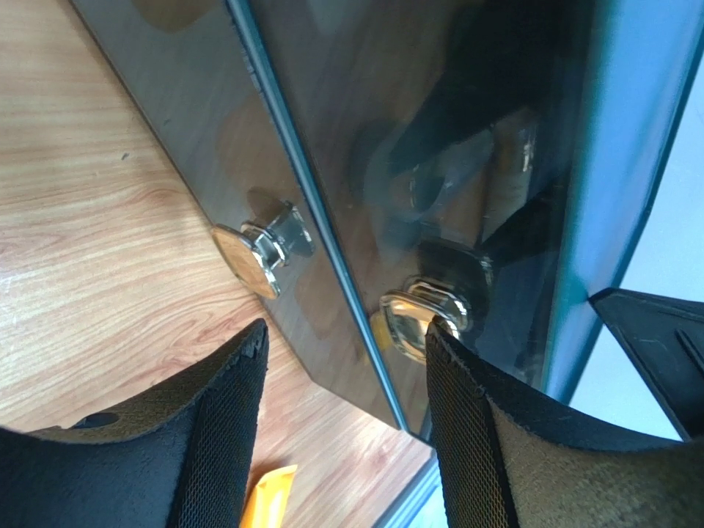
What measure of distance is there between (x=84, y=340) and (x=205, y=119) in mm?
106

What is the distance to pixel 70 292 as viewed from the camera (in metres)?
0.182

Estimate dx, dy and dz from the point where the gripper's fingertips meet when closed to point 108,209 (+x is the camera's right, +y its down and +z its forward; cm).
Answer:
(-9.3, -4.2, 3.5)

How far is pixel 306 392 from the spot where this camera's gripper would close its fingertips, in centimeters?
21.7

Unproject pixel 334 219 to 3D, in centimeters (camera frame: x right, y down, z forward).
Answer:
(-0.6, -1.4, 15.5)

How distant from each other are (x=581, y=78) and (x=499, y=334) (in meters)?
0.087

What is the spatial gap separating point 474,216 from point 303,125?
2.06 inches

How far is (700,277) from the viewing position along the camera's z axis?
51.7 cm

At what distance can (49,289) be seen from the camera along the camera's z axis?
0.574 feet

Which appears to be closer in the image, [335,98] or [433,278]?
[335,98]

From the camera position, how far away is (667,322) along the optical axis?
0.698ft

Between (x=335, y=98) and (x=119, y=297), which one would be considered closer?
(x=335, y=98)

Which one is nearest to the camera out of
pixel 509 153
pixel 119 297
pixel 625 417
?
pixel 509 153

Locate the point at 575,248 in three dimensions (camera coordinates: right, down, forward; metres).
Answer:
(0.055, -0.004, 0.117)

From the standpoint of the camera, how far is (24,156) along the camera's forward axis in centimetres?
15.5

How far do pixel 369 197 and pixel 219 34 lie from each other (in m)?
0.059

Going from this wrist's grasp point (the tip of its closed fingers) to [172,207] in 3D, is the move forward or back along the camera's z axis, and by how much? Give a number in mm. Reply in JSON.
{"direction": "forward", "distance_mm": 59}

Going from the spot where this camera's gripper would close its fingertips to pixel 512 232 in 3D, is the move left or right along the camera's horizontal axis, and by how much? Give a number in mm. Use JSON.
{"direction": "right", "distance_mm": 42}

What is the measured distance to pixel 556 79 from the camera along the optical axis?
8.7 centimetres

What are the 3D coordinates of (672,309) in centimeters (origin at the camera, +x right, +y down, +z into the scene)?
(14.1, 2.0, 20.9)

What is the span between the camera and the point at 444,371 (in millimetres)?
115

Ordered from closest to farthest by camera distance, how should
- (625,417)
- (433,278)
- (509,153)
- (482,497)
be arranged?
(482,497) → (509,153) → (433,278) → (625,417)

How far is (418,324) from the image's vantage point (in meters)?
0.162

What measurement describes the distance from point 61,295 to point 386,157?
0.139 m

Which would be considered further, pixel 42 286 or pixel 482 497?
pixel 42 286

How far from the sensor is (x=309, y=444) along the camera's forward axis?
38.0 centimetres

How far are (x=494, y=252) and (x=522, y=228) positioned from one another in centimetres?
1.2
